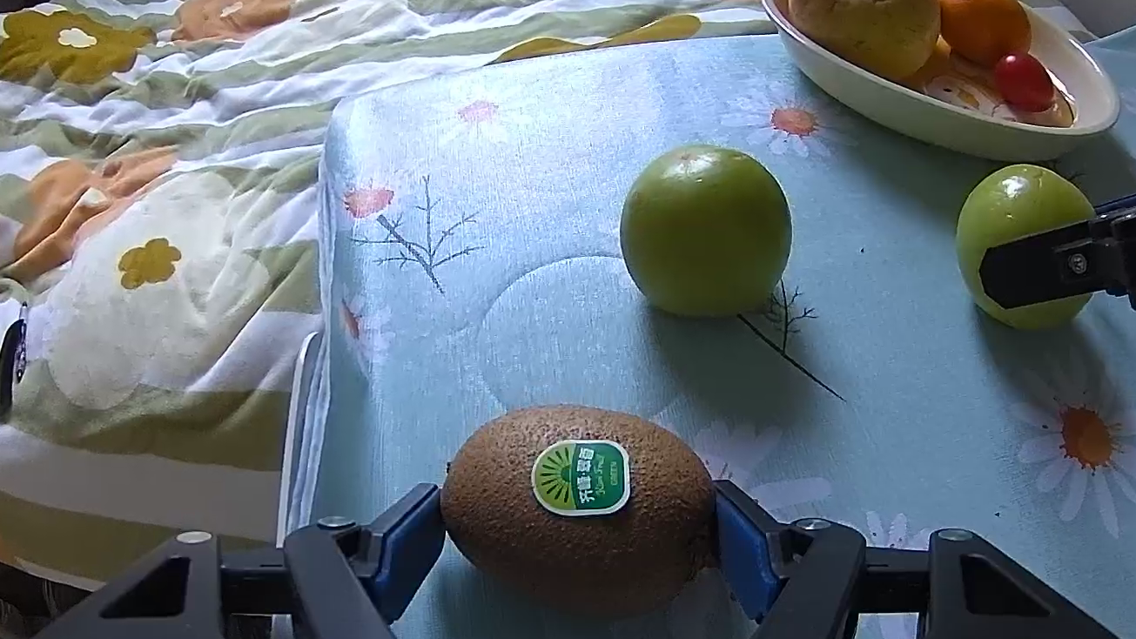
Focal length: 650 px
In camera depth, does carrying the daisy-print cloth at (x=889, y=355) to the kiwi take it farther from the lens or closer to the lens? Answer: closer
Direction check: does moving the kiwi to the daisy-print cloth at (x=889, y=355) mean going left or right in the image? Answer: right
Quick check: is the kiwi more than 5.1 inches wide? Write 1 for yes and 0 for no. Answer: 0
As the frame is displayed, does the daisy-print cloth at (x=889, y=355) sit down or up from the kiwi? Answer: up
